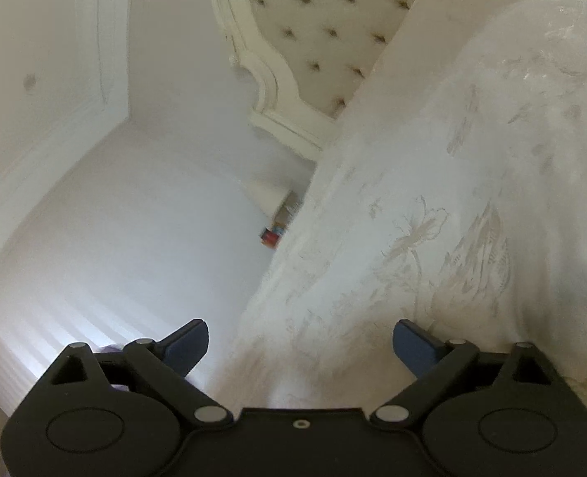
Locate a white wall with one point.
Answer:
[93,188]

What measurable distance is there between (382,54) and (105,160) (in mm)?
1744

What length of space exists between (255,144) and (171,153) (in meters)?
0.620

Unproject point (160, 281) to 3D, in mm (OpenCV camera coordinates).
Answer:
(-685, 211, 1474)

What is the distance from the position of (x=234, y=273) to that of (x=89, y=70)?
1554 mm

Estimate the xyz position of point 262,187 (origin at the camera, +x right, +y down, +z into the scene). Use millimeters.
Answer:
(-161, -267, 1585)

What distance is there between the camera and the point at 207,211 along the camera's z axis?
169.1 cm

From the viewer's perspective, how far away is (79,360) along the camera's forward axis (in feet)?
0.223

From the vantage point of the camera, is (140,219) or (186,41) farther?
(140,219)

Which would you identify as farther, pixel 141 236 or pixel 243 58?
pixel 141 236

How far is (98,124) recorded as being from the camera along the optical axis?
167.2cm

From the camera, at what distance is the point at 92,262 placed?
1.415 m

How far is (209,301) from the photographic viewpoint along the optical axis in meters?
1.494

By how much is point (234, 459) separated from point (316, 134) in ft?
4.281

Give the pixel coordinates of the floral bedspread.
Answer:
(444, 250)

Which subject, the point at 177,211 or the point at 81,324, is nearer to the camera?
the point at 81,324

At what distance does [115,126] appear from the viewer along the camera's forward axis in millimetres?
1802

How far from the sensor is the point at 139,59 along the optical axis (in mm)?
1398

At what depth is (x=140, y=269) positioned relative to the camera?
1.470 metres
